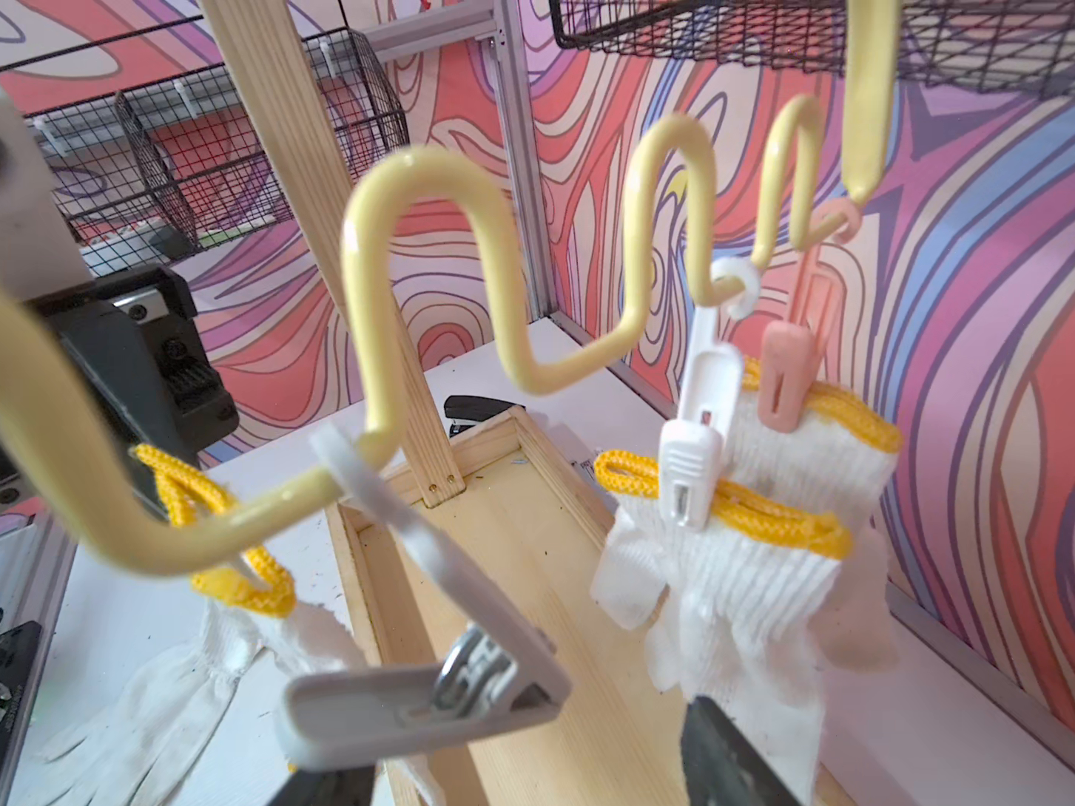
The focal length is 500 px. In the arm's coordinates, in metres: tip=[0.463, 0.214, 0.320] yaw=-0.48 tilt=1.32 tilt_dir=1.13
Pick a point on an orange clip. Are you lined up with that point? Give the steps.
Orange clip: pixel (797, 337)
Going straight down, the gripper lands at: (537, 726)
Error right in the image ≈ 0.081 m
Error up in the image ≈ 0.100 m
Image right, in the arm's axes = (cos(yaw), sin(yaw)) = (cos(-0.48), sin(-0.48)) = (0.887, -0.462)
Image up, in the arm's axes = (-sin(yaw), cos(yaw)) = (0.462, 0.887)
Move = error right · image right + error up · image up = 0.081 · (0.887, -0.462) + 0.100 · (0.462, 0.887) = (0.118, 0.051) m
Target = tip + move = (0.463, 0.214) + (0.118, 0.051) = (0.581, 0.265) m
Length of the move = √(0.118² + 0.051²) = 0.129 m
Lined up (within 0.02 m)? 0.129 ≥ 0.02, so no
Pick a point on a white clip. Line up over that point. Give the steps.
White clip: pixel (694, 435)
Going straight down, the gripper lands at: (537, 726)
Error right in the image ≈ 0.041 m
Error up in the image ≈ 0.061 m
Image right, in the arm's axes = (cos(yaw), sin(yaw)) = (cos(-0.48), sin(-0.48)) = (0.887, -0.462)
Image up, in the arm's axes = (-sin(yaw), cos(yaw)) = (0.462, 0.887)
Move = error right · image right + error up · image up = 0.041 · (0.887, -0.462) + 0.061 · (0.462, 0.887) = (0.065, 0.035) m
Target = tip + move = (0.463, 0.214) + (0.065, 0.035) = (0.528, 0.249) m
Length of the move = √(0.065² + 0.035²) = 0.074 m
Lined up to begin with (within 0.02 m)? 0.074 ≥ 0.02, so no
